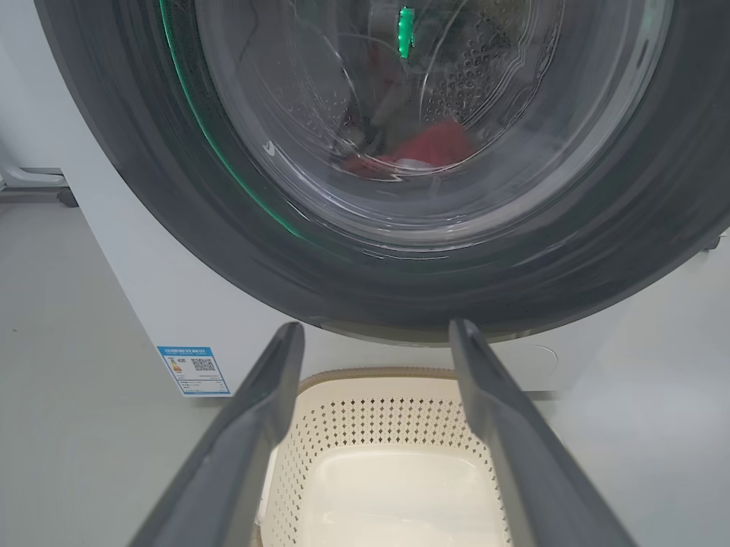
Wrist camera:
Quick one: depth of the spot at pixel column 332, row 229, in inches? -> 12.8 in.
Estimate depth: the clothes at column 436, row 143. In inches, please. -> 14.9 in.
Find the distance between the spot at pixel column 371, row 453 and the camera. In inches, please. -> 18.5 in.
how far between the clothes at column 436, row 143 and the spot at pixel column 315, row 339
In inches, please. -> 9.8 in.
What's the distance from my viewpoint to the spot at pixel column 708, row 20, in inches? -> 8.6 in.
what depth is the spot at pixel column 330, row 443 at
In inches, please. -> 18.0 in.
